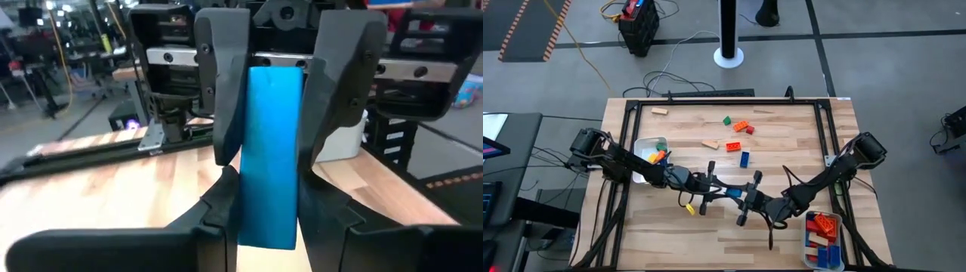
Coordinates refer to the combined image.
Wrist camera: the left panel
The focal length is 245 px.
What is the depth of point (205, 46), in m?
0.129
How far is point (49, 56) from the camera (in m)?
3.828
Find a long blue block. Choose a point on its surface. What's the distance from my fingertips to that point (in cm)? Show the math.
Where the fingertips would meet: at (266, 180), depth ≈ 11.0 cm
Long blue block: at (270, 155), depth ≈ 10.0 cm
Forward = object depth - fingertip depth = 10.0 - 11.0 = -1.0 cm
Right of the fingertips ≈ 0.1 cm
Down from the fingertips ≈ -1.2 cm
Distance = sqrt(forward^2 + right^2 + down^2) = sqrt((-1.0)^2 + 0.1^2 + (-1.2)^2) = 1.6 cm
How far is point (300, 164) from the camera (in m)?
0.083
